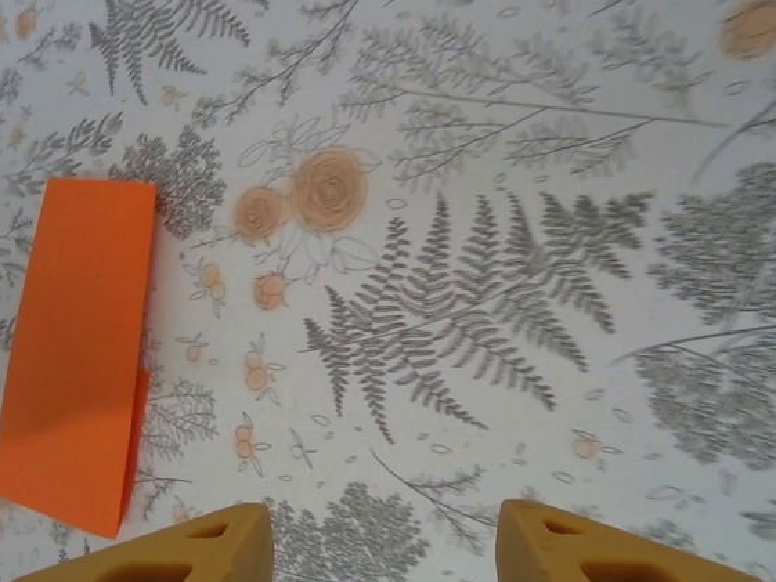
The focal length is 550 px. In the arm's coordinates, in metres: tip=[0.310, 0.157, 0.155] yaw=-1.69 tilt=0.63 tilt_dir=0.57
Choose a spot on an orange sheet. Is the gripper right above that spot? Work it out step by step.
Orange sheet: at (74, 400)
Where the gripper would land: (532, 418)
Error right in the image ≈ -0.253 m
Error up in the image ≈ -0.001 m
Image right, in the arm's axes = (cos(yaw), sin(yaw)) = (cos(-1.69), sin(-1.69)) = (-0.119, -0.993)
Image up, in the arm's axes = (-sin(yaw), cos(yaw)) = (0.993, -0.119)
Move = error right × image right + error up × image up = -0.253 × (-0.119, -0.993) + (-0.001) × (0.993, -0.119) = (0.029, 0.251) m
Goal = tip + move = (0.310, 0.157) + (0.029, 0.251) = (0.339, 0.408) m
Length of the move = √(0.029² + 0.251²) = 0.253 m
Lined up (within 0.02 m)? 0.253 ≥ 0.02, so no
